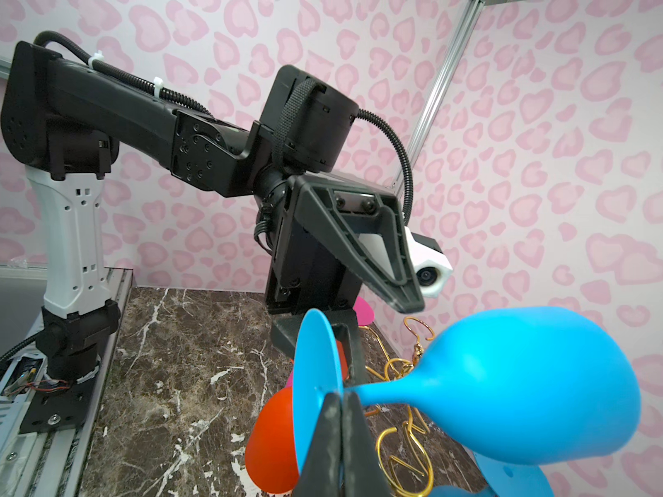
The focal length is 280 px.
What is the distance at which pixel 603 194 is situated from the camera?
1.724ft

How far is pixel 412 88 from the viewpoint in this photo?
2.815ft

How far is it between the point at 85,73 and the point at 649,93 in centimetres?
85.4

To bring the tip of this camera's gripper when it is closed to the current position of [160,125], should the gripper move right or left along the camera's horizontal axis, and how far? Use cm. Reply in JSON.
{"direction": "left", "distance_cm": 15.9}

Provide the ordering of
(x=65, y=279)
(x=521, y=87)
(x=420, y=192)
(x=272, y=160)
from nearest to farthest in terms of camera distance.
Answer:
(x=272, y=160)
(x=65, y=279)
(x=521, y=87)
(x=420, y=192)

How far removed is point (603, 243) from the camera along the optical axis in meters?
0.515

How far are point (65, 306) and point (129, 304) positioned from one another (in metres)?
0.291

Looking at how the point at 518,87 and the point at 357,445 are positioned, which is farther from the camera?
the point at 518,87

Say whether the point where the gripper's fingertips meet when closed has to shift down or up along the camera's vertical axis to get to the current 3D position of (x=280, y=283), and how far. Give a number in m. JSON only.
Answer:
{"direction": "up", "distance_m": 0.029}

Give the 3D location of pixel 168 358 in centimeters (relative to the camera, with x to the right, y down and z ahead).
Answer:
(-33.4, 21.2, 58.0)

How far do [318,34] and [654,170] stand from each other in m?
0.741

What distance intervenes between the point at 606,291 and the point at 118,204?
1.059 meters

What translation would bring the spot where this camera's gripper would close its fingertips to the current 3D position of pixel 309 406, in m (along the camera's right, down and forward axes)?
(-0.012, 0.019, 0.037)

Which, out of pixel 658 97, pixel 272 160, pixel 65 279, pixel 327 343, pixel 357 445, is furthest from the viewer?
pixel 658 97

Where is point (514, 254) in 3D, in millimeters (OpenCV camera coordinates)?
(434, 12, 646)

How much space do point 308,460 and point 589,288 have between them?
2.237ft

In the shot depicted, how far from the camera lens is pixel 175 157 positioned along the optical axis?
26.2 centimetres

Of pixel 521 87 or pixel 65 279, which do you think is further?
pixel 521 87

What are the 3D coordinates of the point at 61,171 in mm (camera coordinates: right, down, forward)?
(-321, -86, 341)

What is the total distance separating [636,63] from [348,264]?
759 mm

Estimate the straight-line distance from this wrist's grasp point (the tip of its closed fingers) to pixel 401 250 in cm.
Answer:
8.4

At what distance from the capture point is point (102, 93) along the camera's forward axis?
28.2 cm

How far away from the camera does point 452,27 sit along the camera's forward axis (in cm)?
82.3

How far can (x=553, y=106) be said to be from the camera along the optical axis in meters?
0.619

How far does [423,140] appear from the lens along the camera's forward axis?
0.920 metres

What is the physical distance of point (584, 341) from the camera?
0.447ft

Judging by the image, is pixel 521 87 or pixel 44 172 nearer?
pixel 44 172
